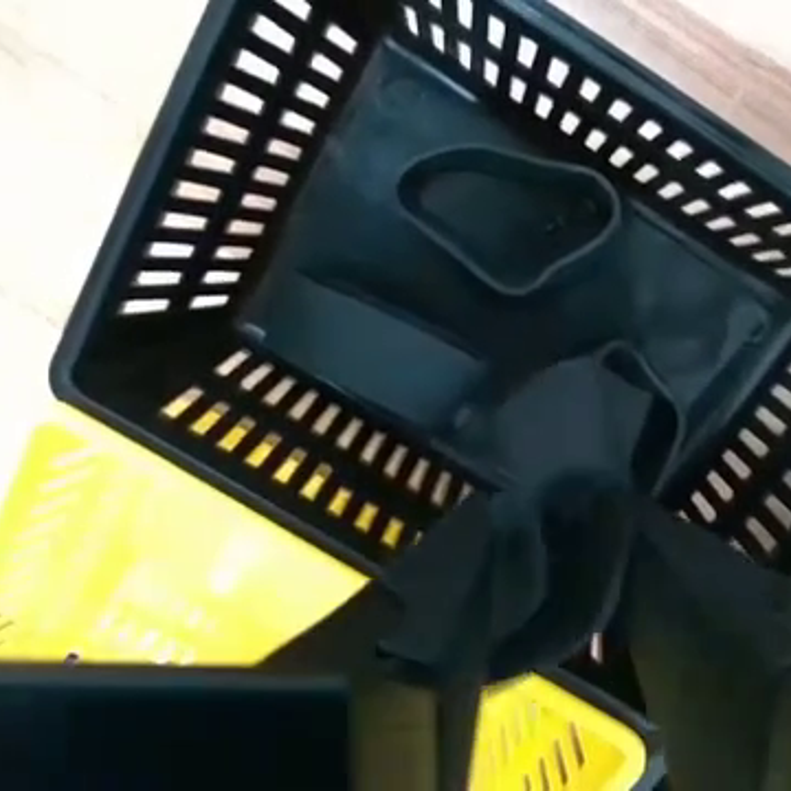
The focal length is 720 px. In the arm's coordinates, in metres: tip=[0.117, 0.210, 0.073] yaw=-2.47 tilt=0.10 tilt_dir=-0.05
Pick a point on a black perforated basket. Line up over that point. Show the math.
Black perforated basket: pixel (328, 86)
Spot straight below the gripper: (552, 378)
Gap right in the image ≈ -0.054 m
Gap up in the image ≈ 0.071 m
Image right, in the arm's axes = (cos(yaw), sin(yaw)) = (cos(-2.47), sin(-2.47)) = (-0.783, -0.622)
Image up, in the arm's axes = (-sin(yaw), cos(yaw)) = (0.622, -0.783)
Move = gap right · image right + gap up · image up = -0.054 · (-0.783, -0.622) + 0.071 · (0.622, -0.783) = (0.086, -0.022) m
New position = tip + move = (0.117, 0.210) + (0.086, -0.022) = (0.203, 0.188) m
Distance to move = √(0.086² + (-0.022)²) = 0.089 m
Lined up before the move (within 0.02 m)? 0.089 ≥ 0.02, so no
